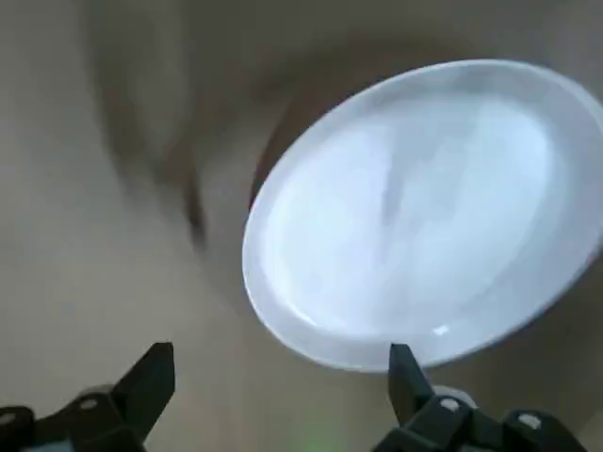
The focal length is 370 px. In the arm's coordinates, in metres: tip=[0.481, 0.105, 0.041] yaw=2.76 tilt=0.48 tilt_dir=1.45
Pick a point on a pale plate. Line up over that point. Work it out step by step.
Pale plate: at (431, 214)
Where the gripper would land: (276, 269)
Gap right in the picture ~ 0.084 m
Gap up in the picture ~ 0.026 m
Picture right, in the arm's axes = (cos(yaw), sin(yaw)) = (cos(2.76), sin(2.76)) = (-0.928, 0.372)
Picture up, in the arm's axes = (-sin(yaw), cos(yaw)) = (-0.372, -0.928)
Move = gap right * picture right + gap up * picture up = 0.084 * (-0.928, 0.372) + 0.026 * (-0.372, -0.928) = (-0.088, 0.007) m
New position = tip + move = (0.481, 0.105) + (-0.088, 0.007) = (0.393, 0.112) m
Length of the move = sqrt((-0.088)**2 + 0.007**2) = 0.088 m
Lined up before the move (within 0.02 m)? 0.088 >= 0.02, so no
